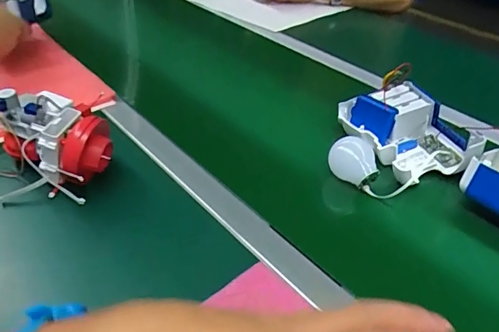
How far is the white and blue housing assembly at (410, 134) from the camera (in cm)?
62.5
